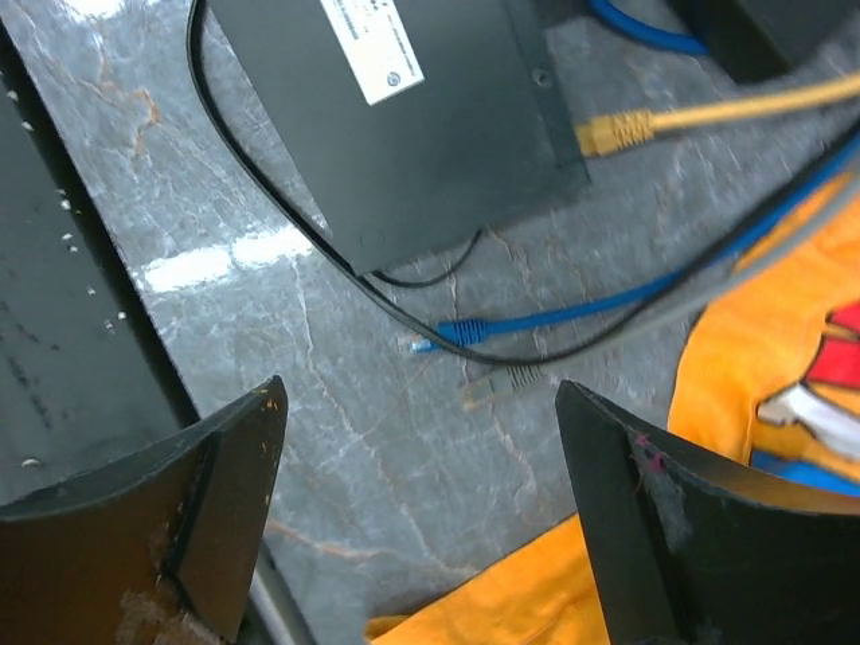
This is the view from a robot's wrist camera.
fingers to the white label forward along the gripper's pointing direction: 10.8 centimetres
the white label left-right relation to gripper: Left
